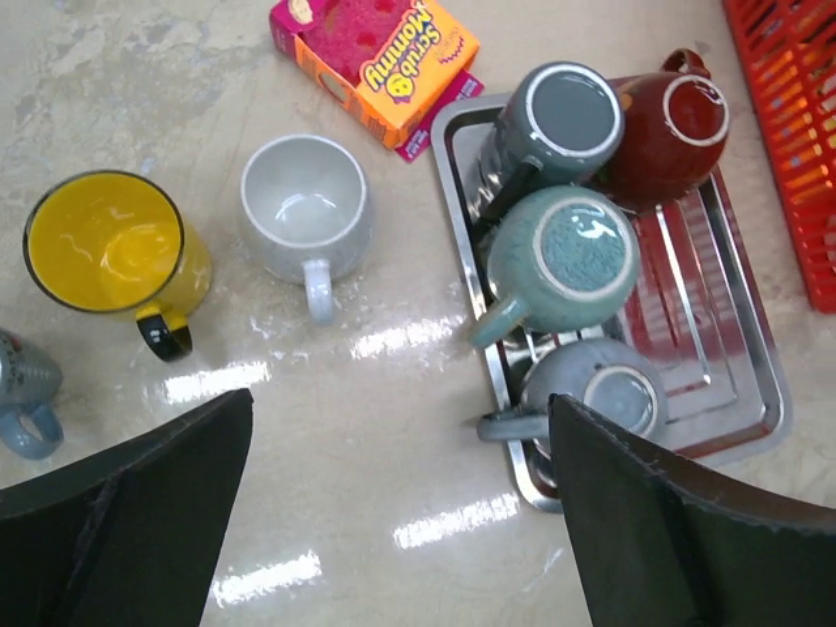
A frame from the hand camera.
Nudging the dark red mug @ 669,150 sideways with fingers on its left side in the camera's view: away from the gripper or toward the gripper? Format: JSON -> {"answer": "away from the gripper"}
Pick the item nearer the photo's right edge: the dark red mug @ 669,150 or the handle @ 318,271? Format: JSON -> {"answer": "the dark red mug"}
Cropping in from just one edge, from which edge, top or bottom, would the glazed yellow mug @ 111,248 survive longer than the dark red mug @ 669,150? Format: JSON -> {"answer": "top"}
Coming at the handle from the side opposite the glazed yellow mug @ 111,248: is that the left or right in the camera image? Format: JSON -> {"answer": "right"}
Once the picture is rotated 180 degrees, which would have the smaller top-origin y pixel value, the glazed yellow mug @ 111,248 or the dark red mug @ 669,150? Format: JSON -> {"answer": "the glazed yellow mug"}
